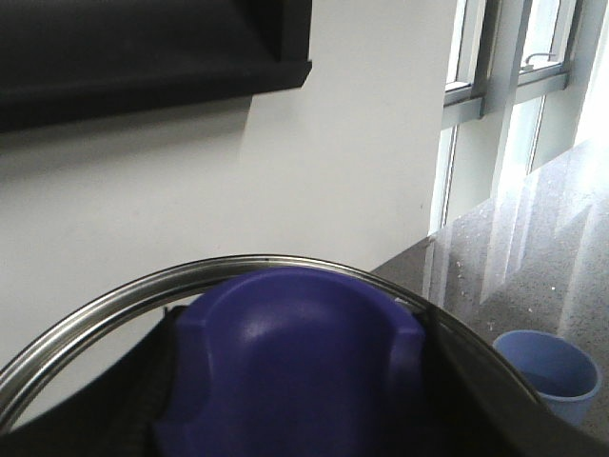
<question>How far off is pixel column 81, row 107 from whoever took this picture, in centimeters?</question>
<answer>27.7 cm</answer>
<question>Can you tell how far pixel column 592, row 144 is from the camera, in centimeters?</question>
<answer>129.1 cm</answer>
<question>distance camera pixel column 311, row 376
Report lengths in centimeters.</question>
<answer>10.4 cm</answer>
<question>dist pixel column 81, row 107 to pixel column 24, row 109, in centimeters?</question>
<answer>3.0 cm</answer>
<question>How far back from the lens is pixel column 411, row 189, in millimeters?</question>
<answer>721 mm</answer>
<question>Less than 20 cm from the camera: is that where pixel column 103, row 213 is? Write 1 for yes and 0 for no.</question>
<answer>0</answer>
